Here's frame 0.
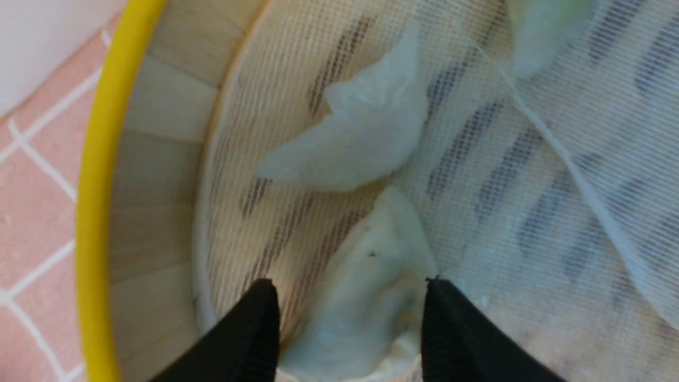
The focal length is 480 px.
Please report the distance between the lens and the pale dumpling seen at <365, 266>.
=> 113 millimeters from the camera.
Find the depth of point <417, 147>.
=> Around 122 millimeters.
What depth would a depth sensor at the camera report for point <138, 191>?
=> 104 millimeters.
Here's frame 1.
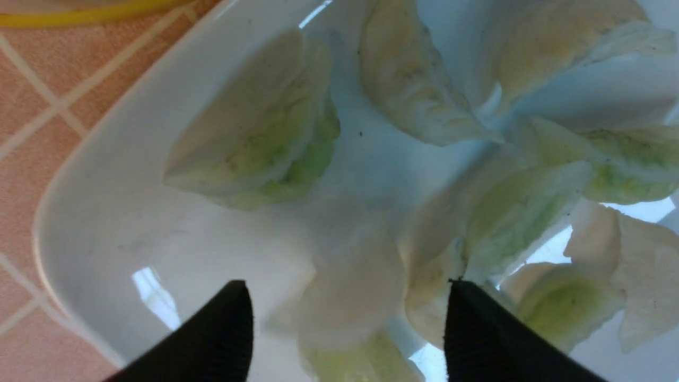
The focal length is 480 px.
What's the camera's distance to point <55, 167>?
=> Depth: 141 millimeters.
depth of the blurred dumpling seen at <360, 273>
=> Looks like 138 millimeters.
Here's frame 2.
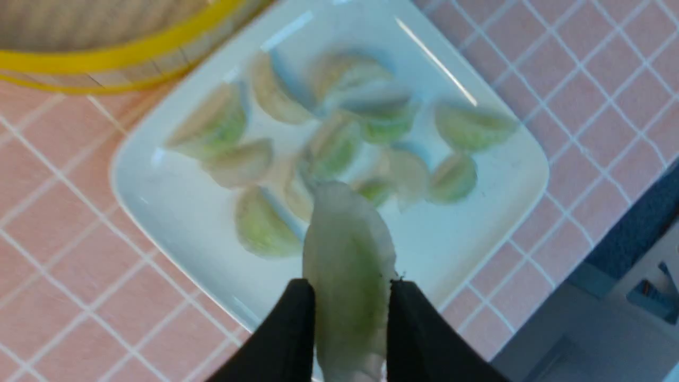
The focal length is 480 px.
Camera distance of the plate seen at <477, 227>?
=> 354 millimeters.
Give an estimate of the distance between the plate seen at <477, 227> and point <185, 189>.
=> My estimate is 207 millimeters.
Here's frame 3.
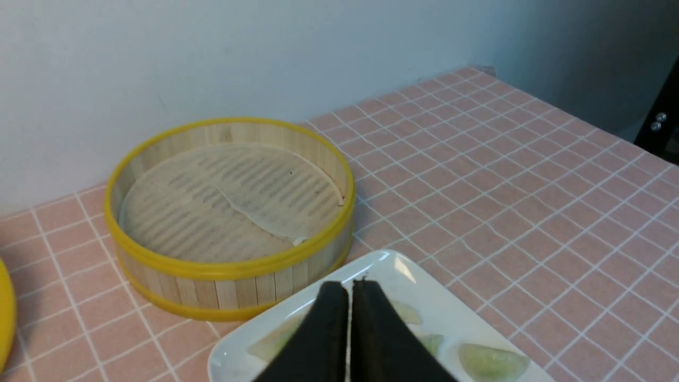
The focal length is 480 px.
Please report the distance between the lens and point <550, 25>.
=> Roughly 1097 millimeters from the viewpoint.
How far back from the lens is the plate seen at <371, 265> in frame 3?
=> Roughly 507 millimeters.
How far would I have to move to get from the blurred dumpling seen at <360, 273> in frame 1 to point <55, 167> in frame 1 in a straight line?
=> About 94 millimeters.
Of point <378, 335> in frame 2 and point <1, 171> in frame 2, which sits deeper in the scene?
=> I'd go with point <1, 171> in frame 2.
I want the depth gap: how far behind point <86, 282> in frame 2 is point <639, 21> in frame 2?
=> Around 104 millimeters, I think.
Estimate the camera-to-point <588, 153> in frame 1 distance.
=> 143 millimeters.
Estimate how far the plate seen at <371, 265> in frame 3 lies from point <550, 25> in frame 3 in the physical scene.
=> My estimate is 872 millimeters.
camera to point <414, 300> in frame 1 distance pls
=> It's 135 millimeters away.
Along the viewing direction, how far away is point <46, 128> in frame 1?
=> It's about 138 millimeters away.
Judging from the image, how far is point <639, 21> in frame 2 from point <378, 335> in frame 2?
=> Around 423 millimeters, point to point.
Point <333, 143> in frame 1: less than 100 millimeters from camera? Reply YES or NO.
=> NO.
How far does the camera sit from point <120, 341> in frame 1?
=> 139 millimeters.
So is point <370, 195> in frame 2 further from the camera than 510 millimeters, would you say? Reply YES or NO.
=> NO.
